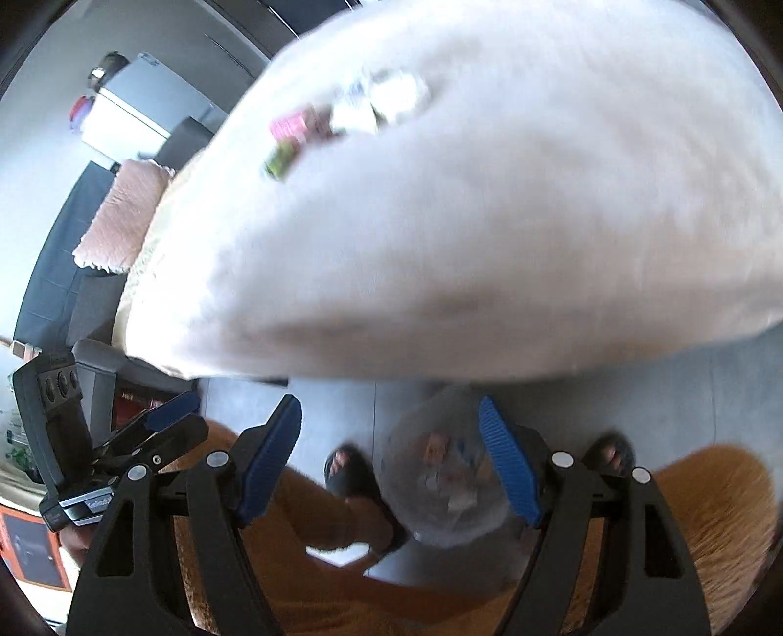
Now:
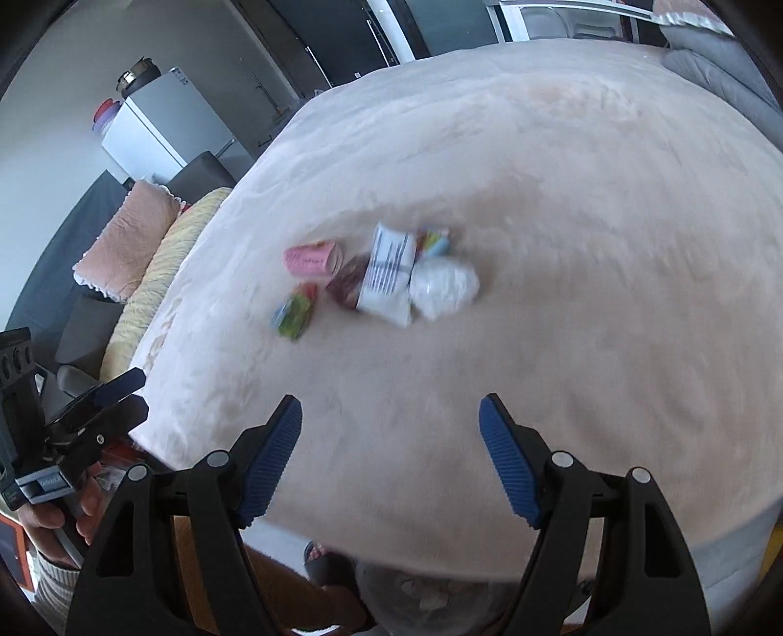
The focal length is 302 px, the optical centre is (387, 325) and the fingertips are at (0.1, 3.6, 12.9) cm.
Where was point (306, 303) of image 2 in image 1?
[289, 149]
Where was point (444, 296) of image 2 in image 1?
[399, 97]
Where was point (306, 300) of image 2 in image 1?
[288, 148]
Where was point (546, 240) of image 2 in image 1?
[487, 64]
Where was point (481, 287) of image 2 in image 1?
[434, 97]
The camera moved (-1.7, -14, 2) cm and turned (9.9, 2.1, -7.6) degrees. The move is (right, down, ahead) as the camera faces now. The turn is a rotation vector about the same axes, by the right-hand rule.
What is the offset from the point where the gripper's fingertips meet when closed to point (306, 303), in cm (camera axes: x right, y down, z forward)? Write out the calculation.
In image 1: (289, 149)
Lens distortion: too large to triangulate
Estimated depth ≈ 29.4 cm
Right of the camera ≈ -8.1 cm
Down from the camera ≈ -2.2 cm
From the fingertips = (right, down, depth) - fingertips = (-8.1, -2.2, 29.4) - (0.1, 3.6, 12.9) = (-8.2, -5.8, 16.5) cm
Is that point where the fingertips would close? no
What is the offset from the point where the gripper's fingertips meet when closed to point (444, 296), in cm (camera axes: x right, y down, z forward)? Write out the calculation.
In image 1: (399, 97)
Lens distortion: too large to triangulate
Estimated depth ≈ 22.2 cm
Right of the camera = (x - centre x) · depth / focal length = (444 - 387) · 22.2 / 302 = 4.2 cm
Down from the camera = (y - centre y) · depth / focal length = (296 - 325) · 22.2 / 302 = -2.1 cm
From the fingertips = (right, down, depth) - fingertips = (4.2, -2.1, 22.2) - (0.1, 3.6, 12.9) = (4.1, -5.7, 9.3) cm
Is that point where the fingertips would close? no
